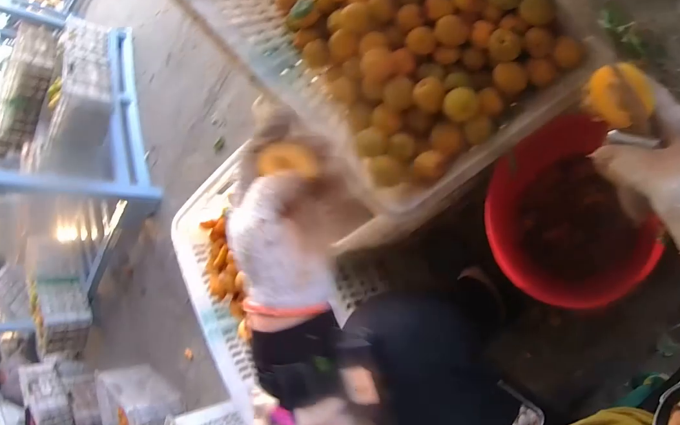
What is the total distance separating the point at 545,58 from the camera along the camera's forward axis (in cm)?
42.4

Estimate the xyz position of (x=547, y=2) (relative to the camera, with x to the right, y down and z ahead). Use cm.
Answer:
(24.3, -26.4, 39.0)

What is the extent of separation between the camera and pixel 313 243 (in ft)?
0.985

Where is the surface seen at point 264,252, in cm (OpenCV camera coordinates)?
(-5.1, 2.7, 26.3)

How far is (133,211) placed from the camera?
145.4 cm

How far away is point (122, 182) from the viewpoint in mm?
1410

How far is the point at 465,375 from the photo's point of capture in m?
0.426

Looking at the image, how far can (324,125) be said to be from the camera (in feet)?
1.661

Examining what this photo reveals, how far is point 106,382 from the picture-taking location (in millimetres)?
1287

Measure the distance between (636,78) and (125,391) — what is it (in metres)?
1.692

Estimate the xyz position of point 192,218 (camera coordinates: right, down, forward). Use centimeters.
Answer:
(-34.0, 1.5, 85.8)

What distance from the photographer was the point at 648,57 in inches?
21.98

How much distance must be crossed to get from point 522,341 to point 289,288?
59.7 centimetres

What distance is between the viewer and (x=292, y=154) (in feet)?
1.005
